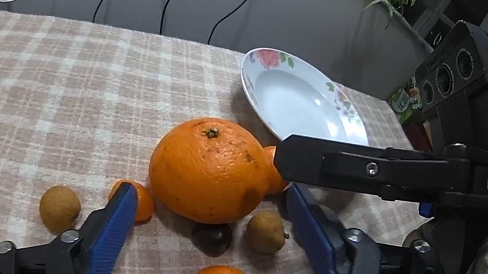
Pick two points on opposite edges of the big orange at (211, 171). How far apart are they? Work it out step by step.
True size ≈ 6.8 cm
Edge pixels: (156, 147), (265, 194)
Size in the image = √((265 - 156)² + (194 - 147)²) = 119 px
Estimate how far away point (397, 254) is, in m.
0.061
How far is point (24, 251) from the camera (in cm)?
6.1
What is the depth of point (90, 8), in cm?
39.8
